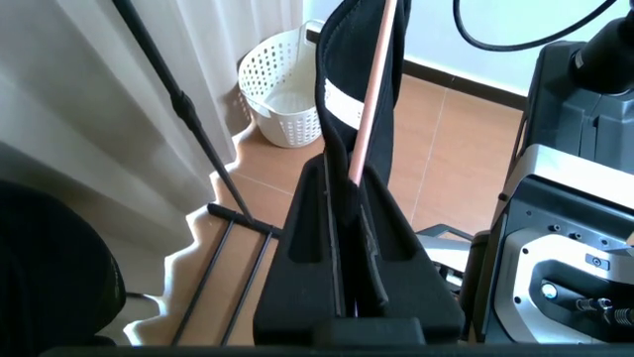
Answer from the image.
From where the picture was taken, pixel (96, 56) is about 60 centimetres away.
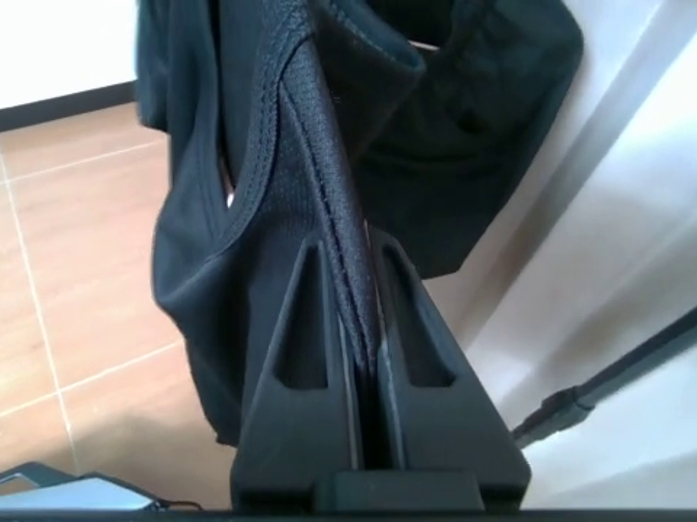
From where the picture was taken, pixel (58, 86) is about 164 centimetres away.
